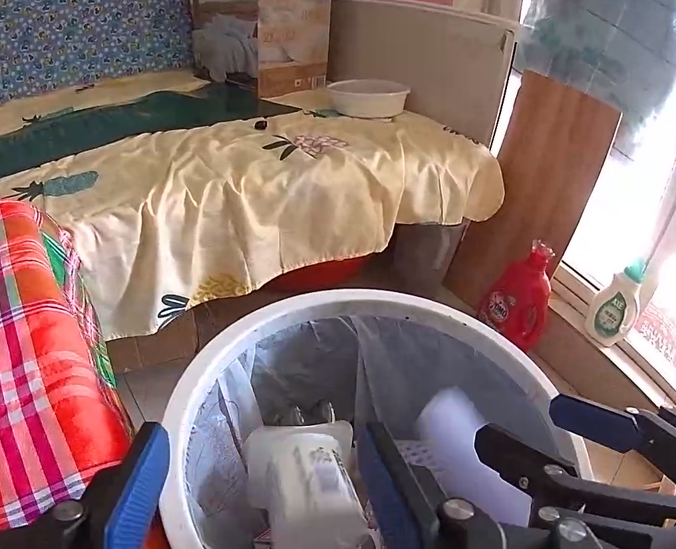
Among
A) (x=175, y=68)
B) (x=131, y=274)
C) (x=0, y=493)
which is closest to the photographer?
(x=0, y=493)

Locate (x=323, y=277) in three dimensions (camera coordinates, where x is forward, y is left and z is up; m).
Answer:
(1.062, 0.039, -0.007)

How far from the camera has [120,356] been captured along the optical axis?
0.66 meters

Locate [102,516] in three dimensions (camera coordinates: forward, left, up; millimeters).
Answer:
(61, 46, -48)

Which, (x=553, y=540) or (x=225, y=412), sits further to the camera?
(x=225, y=412)

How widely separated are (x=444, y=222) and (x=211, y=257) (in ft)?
1.74

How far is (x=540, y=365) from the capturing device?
1.04 meters

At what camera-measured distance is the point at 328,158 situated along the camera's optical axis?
707mm

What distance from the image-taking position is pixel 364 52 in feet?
3.88

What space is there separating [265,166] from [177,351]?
0.39m

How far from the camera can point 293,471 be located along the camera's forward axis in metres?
0.19

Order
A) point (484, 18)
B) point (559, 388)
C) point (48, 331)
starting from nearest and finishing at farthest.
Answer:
1. point (48, 331)
2. point (484, 18)
3. point (559, 388)

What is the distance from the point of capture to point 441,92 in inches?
41.30

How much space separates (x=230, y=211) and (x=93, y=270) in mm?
217

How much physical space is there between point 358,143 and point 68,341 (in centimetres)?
71.8

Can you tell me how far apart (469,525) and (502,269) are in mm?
1117

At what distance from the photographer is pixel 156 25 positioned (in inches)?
45.19

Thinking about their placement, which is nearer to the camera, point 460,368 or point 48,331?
point 48,331

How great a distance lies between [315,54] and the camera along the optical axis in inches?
47.52

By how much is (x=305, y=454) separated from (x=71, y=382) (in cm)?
13.4

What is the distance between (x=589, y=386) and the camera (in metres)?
0.95

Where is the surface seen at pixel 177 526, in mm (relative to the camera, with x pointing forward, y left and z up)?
(133, 62, -102)

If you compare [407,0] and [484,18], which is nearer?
[484,18]
